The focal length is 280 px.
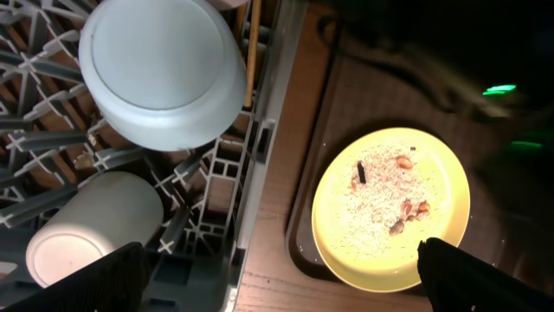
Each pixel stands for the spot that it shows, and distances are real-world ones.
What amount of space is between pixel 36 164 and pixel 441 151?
0.411 meters

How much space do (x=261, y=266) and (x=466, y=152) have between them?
10.75 inches

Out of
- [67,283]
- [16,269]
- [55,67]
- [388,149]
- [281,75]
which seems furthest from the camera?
[388,149]

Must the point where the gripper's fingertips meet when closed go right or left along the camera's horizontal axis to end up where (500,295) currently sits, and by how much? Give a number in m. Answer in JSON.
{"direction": "right", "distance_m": 0.049}

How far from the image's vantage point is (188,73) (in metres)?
0.180

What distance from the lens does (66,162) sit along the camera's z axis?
274 millimetres

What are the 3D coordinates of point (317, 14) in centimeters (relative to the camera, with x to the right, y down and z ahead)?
(3.8, -14.5, 28.6)

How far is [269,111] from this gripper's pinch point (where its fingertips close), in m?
0.122

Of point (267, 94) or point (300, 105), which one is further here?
point (300, 105)

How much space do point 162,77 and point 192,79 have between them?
0.018 m

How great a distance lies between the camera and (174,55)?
17.9cm

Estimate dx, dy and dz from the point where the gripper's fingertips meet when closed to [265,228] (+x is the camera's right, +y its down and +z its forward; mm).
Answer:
(-15, 45, 213)

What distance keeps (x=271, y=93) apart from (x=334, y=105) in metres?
0.121

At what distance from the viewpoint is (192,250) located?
286 millimetres

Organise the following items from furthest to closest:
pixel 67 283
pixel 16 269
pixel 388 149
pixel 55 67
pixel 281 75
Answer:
1. pixel 388 149
2. pixel 55 67
3. pixel 16 269
4. pixel 281 75
5. pixel 67 283

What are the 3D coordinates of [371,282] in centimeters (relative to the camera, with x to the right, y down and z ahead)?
(10.7, 14.7, 32.6)

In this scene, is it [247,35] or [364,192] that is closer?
[247,35]

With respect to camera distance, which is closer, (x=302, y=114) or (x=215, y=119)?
(x=215, y=119)

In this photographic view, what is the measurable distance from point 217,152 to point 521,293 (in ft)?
0.821

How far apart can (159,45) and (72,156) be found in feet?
0.574

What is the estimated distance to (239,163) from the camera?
28.2 centimetres

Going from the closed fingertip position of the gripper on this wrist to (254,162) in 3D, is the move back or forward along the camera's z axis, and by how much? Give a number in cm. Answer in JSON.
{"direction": "forward", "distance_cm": 10.9}

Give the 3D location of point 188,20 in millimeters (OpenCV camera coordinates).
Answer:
(-59, -89, 182)

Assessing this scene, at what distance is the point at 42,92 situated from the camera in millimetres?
244

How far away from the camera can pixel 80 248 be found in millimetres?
183

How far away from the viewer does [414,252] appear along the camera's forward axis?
33.5cm

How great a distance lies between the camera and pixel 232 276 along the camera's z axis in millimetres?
219
